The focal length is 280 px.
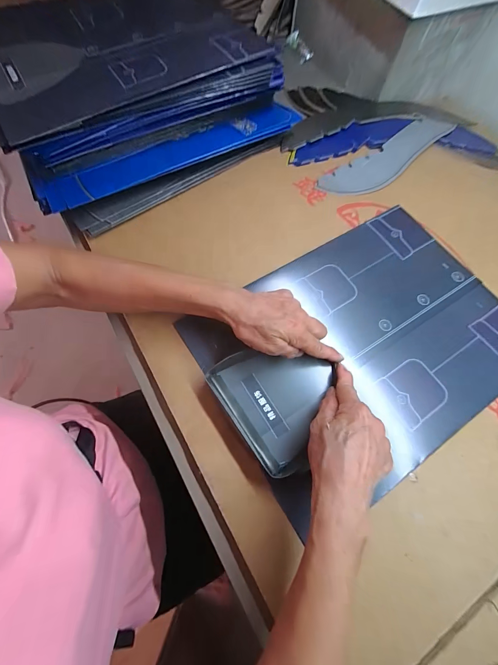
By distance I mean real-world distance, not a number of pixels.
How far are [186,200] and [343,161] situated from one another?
27.4cm

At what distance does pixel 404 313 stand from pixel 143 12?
66.1 cm

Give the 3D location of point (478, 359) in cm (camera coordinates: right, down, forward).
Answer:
(28.3, 3.3, 34.1)

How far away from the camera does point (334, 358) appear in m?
0.32

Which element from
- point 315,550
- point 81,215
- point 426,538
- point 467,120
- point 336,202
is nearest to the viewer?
point 315,550

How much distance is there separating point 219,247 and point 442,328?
0.32 metres

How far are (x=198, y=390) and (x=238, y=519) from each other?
0.14m

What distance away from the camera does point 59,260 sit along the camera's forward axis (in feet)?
0.90

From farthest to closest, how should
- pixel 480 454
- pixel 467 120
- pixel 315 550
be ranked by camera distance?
pixel 467 120 > pixel 480 454 > pixel 315 550

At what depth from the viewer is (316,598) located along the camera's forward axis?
0.630 ft

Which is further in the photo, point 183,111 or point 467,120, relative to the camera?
point 467,120

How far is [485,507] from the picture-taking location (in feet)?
0.94

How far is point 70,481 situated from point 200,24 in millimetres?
653

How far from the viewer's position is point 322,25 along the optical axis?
558 mm

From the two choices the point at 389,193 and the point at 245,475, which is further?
the point at 389,193

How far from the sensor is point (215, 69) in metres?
0.40

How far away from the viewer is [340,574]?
7.69 inches

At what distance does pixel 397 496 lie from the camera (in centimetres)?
28.4

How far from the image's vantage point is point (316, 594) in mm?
193

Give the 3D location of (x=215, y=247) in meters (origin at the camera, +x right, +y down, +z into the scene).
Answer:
(-0.048, -0.123, 0.402)

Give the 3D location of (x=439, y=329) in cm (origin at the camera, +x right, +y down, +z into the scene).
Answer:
(24.4, -0.4, 35.4)

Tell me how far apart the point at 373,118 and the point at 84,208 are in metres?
0.51

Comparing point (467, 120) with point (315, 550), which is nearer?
point (315, 550)
